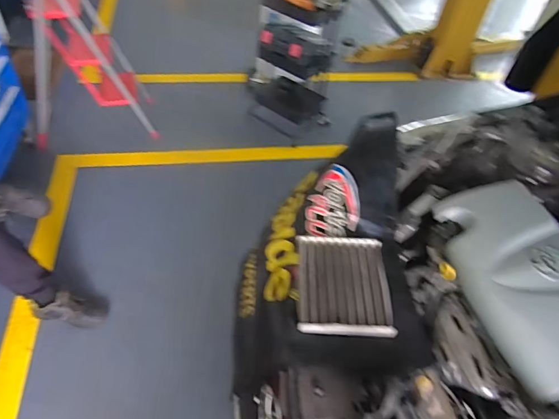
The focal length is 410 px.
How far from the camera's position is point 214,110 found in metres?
2.667

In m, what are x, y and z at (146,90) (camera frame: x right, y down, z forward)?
(-0.823, -0.739, 2.512)

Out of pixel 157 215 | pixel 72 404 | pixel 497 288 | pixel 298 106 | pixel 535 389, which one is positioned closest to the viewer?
pixel 535 389

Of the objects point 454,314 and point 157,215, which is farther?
point 157,215

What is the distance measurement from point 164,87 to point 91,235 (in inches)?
42.40

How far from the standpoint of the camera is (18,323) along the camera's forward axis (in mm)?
1571

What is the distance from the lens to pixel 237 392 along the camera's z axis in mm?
946

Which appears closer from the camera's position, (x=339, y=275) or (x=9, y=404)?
(x=339, y=275)

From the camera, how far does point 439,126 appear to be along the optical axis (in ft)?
3.792

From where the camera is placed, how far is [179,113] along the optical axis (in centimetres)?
266.1

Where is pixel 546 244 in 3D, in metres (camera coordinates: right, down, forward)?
(0.558, 0.072, 0.887)

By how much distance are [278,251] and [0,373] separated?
1.131 meters

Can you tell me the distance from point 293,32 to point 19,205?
1.553 meters

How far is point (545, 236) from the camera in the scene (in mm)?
883

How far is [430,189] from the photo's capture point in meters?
1.157

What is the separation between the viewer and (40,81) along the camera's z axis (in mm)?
1961

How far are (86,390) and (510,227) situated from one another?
165.4 centimetres

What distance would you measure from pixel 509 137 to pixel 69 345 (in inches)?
71.20

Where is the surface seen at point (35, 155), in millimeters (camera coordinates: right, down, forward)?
(-1360, -302, 2243)

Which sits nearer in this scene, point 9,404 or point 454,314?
point 454,314

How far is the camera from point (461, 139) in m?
1.292

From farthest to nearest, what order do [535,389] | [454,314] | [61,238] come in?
[61,238] > [454,314] > [535,389]

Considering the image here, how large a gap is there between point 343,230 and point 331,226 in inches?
1.23
